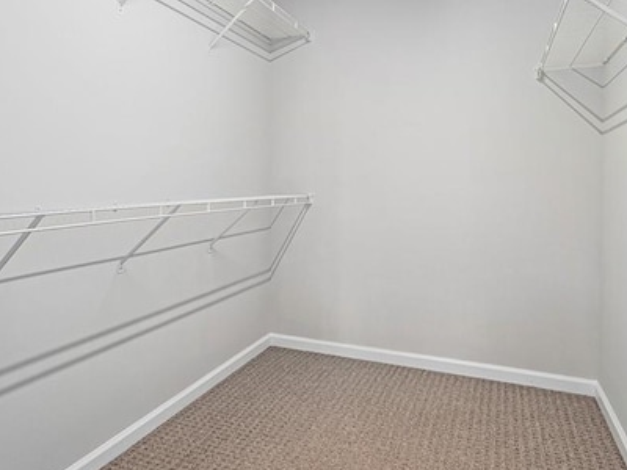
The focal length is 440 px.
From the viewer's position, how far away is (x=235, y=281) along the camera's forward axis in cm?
265

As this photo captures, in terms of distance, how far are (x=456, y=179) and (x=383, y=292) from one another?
823 mm

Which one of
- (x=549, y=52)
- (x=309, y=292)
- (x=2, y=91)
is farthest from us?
(x=309, y=292)

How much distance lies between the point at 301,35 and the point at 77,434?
2.44m

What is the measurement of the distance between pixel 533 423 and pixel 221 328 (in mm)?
1626

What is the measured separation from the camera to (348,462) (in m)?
1.86

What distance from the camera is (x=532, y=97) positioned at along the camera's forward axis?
2352 mm

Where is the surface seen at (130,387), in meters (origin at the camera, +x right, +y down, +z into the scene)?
(-0.77, 0.64, 1.92)

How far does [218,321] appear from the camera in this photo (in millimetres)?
2506

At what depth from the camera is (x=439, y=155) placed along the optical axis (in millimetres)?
2577

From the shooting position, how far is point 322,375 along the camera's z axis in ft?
8.73

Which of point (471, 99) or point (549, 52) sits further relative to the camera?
point (471, 99)

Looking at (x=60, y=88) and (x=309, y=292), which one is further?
(x=309, y=292)

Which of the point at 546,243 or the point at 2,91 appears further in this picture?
the point at 546,243

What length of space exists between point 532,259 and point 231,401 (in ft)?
5.82

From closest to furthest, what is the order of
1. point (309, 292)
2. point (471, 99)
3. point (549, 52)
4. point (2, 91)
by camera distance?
1. point (2, 91)
2. point (549, 52)
3. point (471, 99)
4. point (309, 292)

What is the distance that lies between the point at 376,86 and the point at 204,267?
1493 mm

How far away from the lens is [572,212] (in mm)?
2347

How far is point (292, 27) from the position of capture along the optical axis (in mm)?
2609

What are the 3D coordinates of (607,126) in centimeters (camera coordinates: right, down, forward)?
(144, -54, 214)

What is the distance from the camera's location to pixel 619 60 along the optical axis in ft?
6.36

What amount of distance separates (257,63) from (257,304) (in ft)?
5.14

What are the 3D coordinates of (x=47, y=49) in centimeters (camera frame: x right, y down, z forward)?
(-91, -64, 145)
